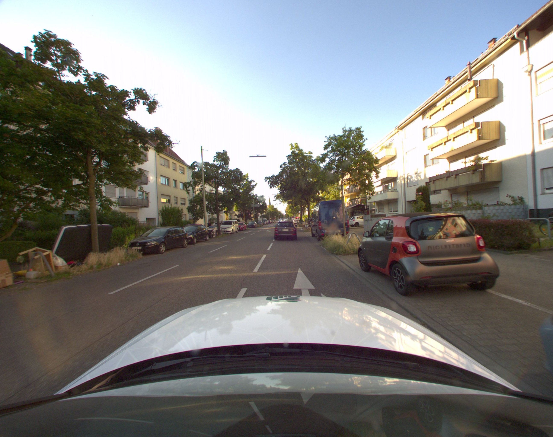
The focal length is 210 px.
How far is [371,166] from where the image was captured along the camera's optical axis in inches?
358

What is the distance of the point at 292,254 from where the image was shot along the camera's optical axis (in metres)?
9.05

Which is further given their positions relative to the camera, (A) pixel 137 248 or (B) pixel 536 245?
(A) pixel 137 248

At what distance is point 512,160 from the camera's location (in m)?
13.1

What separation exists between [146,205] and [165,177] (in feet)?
26.5

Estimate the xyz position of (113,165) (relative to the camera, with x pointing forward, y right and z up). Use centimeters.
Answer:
(946, -763, 232)

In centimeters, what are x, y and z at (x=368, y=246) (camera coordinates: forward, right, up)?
(526, 224, -73)

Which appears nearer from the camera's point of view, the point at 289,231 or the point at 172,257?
the point at 172,257

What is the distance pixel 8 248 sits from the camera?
27.0ft

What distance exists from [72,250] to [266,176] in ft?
68.4

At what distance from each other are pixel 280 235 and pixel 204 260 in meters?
6.85

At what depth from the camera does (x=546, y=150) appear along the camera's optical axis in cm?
1142

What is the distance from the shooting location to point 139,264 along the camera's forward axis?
878 cm

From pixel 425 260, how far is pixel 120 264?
10.9 meters

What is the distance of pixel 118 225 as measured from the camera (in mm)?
17339

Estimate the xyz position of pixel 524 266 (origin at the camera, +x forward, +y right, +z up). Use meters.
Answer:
(5.14, 6.08, -1.20)

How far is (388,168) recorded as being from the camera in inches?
1129

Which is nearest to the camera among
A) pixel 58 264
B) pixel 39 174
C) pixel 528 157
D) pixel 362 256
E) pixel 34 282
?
pixel 362 256

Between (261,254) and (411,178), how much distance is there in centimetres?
2202

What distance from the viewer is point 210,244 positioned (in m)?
15.1

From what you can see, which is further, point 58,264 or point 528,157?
point 528,157

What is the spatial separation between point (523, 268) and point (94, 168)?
14767mm

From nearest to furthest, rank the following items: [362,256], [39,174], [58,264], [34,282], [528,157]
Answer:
[362,256] < [34,282] < [58,264] < [39,174] < [528,157]
